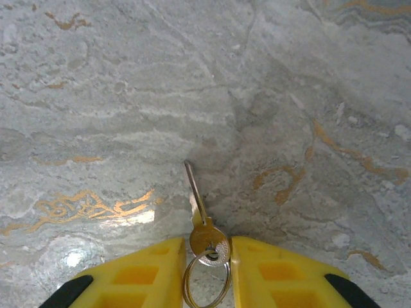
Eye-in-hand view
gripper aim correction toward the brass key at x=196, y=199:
5 millimetres left, 18 millimetres up.
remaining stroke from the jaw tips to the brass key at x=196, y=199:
6 millimetres.
